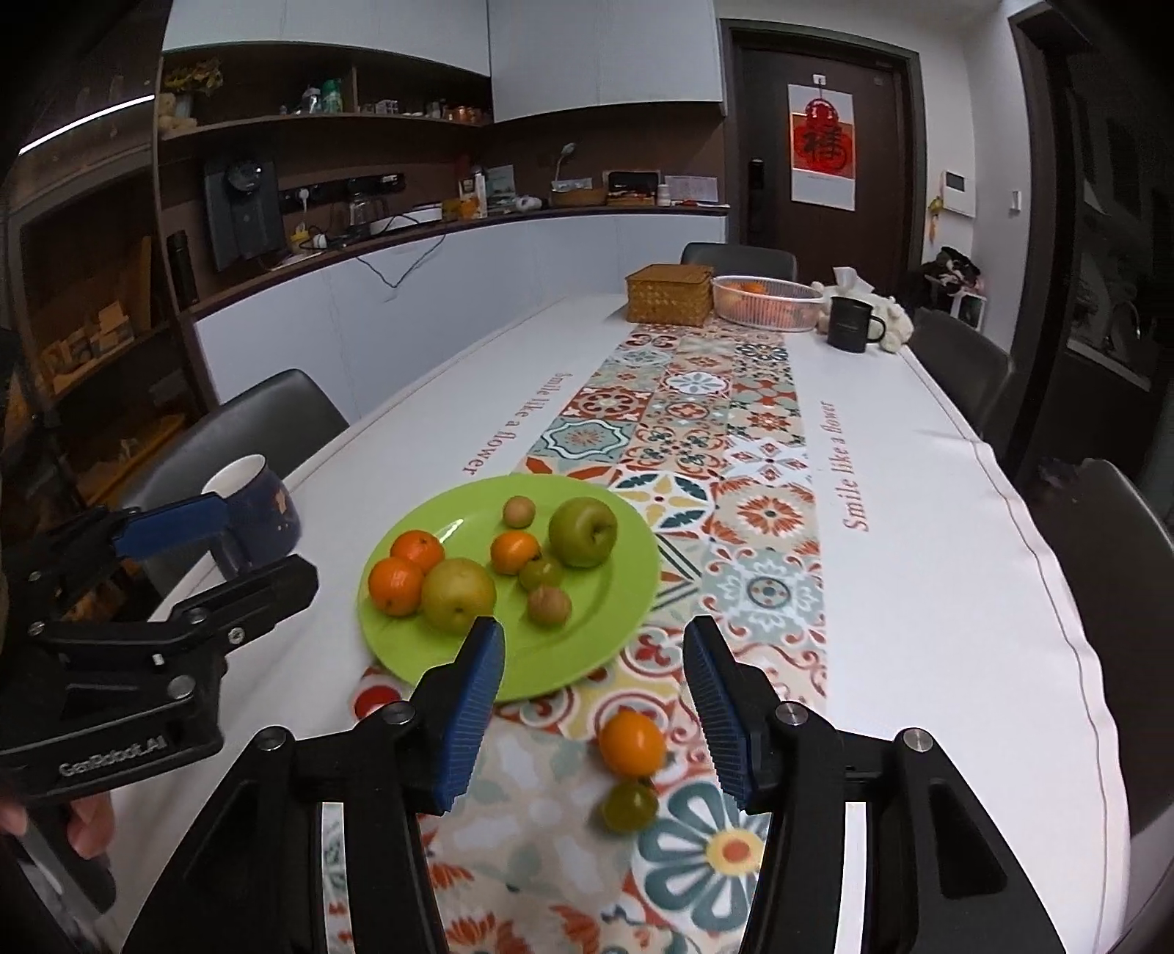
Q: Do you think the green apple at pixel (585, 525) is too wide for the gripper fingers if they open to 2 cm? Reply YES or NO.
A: YES.
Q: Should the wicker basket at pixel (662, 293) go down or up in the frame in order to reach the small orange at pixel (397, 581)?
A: down
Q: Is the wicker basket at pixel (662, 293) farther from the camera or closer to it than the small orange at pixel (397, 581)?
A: farther
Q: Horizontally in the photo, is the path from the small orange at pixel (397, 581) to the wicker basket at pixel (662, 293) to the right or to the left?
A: right
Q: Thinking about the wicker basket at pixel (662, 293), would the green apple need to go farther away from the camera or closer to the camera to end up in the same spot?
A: farther
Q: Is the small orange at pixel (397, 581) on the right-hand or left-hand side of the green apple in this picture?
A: left
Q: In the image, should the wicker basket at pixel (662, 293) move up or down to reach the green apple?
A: down
